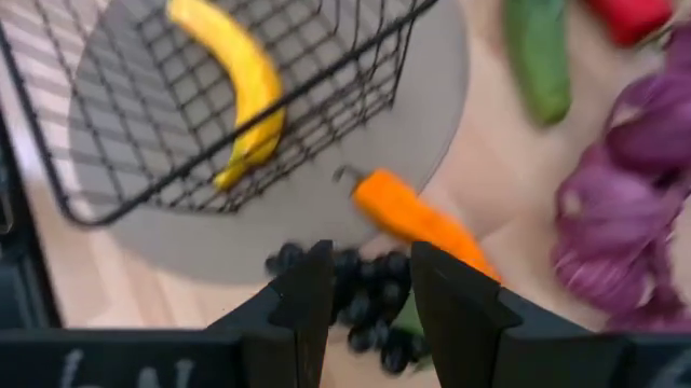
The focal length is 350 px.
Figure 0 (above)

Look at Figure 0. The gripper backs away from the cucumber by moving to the left.
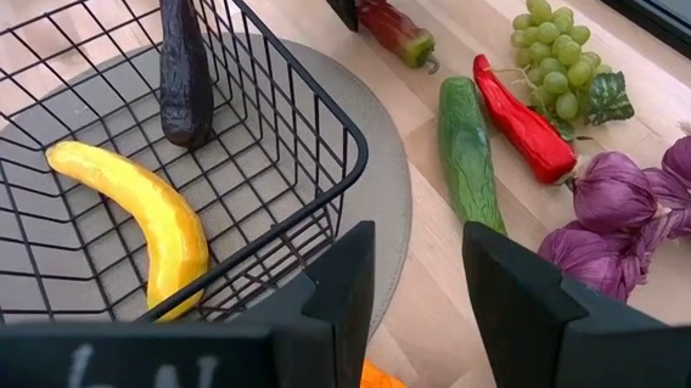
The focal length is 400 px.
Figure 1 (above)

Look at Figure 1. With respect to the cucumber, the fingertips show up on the left side of the frame.
